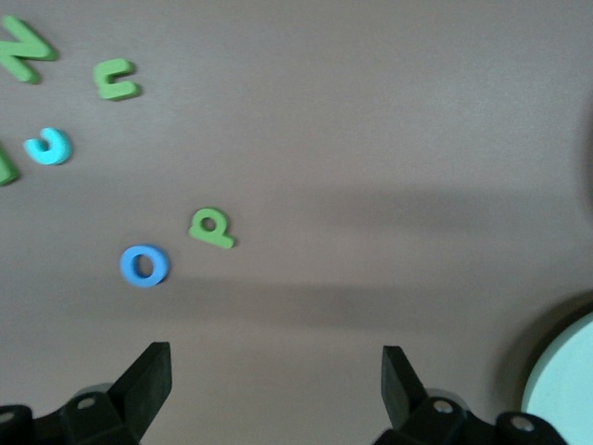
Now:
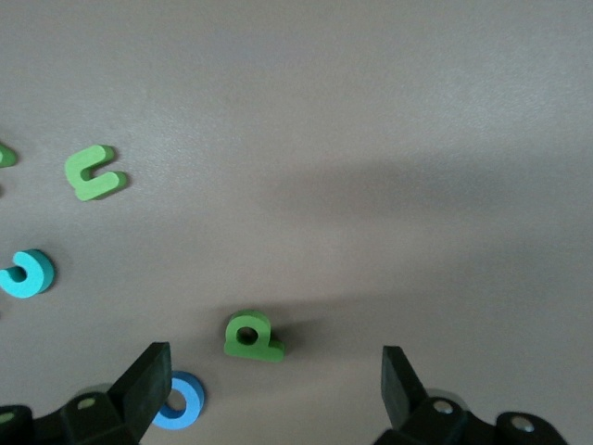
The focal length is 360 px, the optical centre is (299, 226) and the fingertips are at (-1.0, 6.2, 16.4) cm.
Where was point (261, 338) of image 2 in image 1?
[218, 229]
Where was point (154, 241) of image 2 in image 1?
[151, 141]
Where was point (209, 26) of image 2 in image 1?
out of view
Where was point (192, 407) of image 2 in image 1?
[158, 271]
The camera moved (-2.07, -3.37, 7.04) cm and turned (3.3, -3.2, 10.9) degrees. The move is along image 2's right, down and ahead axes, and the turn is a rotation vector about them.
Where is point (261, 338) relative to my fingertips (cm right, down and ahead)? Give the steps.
Match in image 1: (218, 229)
Lens distortion: small
Without the rotation = (218, 229) rotated by (-3.3, 3.2, -10.9) degrees = (243, 263)
Parallax in y = 263 - 338 = -75 px
Pixels from centre = 263 - 226 = 37 px
Depth = (focal length * move down - pixels from centre * move ahead) / parallax = (360 * (-3.37) - 37 * 7.04) / (-75) = (-1213.2 - 260.48) / (-75) = -1473.68 / (-75) = 19.6 cm
Right of the camera = (x - centre x) * depth / focal length = (261 - 299) * 19.6 / 360 = -2.1 cm
Down from the camera = (y - centre y) * depth / focal length = (338 - 226) * 19.6 / 360 = 6.1 cm
Offset = (right, down, depth) - fingertips = (-2.1, 6.1, 19.6) - (-1.0, 6.2, 16.4) = (-1.1, -0.1, 3.2) cm
If I closed now, would that point be between the fingertips? no
